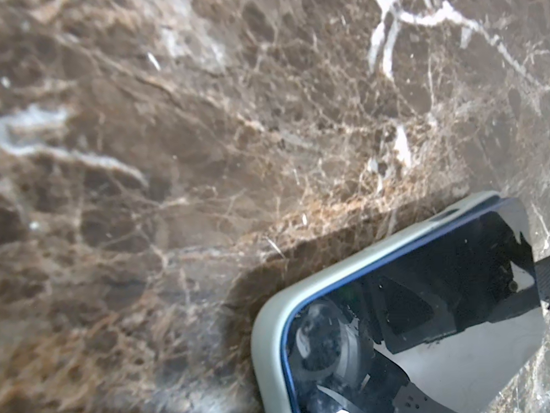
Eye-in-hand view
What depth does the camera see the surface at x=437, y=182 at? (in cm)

15.9 cm.

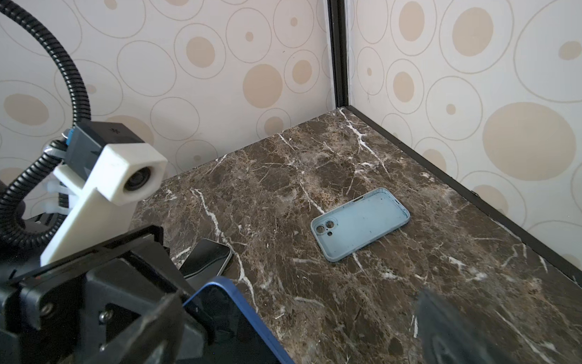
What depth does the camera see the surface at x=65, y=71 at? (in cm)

17.5 cm.

